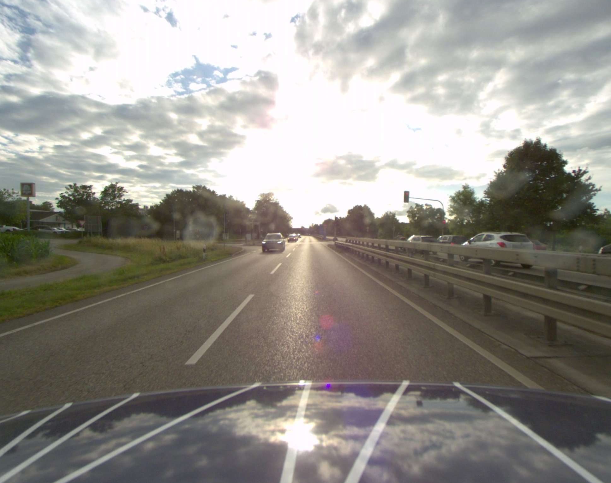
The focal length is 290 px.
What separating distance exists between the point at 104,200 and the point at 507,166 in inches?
2928

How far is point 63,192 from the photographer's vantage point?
190 ft

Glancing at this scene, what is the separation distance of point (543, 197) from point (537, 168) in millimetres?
3865

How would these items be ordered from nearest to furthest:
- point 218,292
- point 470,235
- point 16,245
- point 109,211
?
point 218,292, point 16,245, point 470,235, point 109,211

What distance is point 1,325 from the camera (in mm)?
5738

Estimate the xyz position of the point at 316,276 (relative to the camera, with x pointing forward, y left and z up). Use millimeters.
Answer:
(11073, -420, -1360)

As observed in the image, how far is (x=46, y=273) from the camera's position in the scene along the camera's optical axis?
1583cm

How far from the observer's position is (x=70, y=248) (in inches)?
1239

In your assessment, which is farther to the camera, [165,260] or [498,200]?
[498,200]

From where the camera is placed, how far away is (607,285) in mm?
2789

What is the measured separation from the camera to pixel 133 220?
7488 centimetres

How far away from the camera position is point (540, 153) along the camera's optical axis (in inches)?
1191

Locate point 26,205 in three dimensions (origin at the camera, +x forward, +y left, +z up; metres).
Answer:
(62.11, 59.68, 7.64)

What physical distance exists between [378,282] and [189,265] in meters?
10.8

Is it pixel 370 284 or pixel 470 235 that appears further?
pixel 470 235

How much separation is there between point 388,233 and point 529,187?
39.7 m

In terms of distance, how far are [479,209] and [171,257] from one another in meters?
31.6

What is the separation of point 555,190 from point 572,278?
3404 centimetres

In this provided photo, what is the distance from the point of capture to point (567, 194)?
28198 millimetres

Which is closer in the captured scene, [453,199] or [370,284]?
[370,284]

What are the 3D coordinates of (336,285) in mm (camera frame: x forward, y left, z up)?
(9038, -988, -1391)

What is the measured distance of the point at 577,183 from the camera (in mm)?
27449

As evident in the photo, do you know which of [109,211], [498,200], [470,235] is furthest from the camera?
[109,211]
